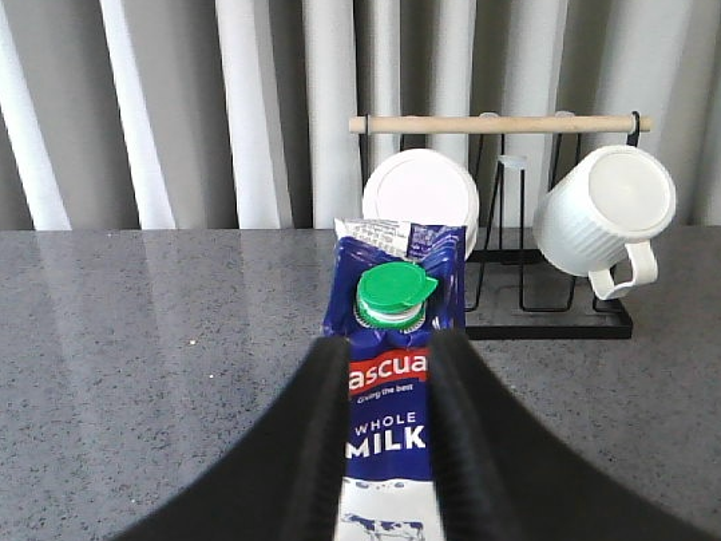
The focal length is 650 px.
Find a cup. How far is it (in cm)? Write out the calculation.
Location: (601, 217)
Edges: (566, 272), (666, 171)
Span in pixels = √((666 − 566)² + (272 − 171)²) = 142 px
Real span ≈ 11.1 cm
Distance from the camera = focal length × real span / span in pixels = 650 × 11.1 / 142 = 50.8 cm
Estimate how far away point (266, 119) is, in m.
0.645
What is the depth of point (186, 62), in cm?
65.0
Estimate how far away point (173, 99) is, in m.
0.654
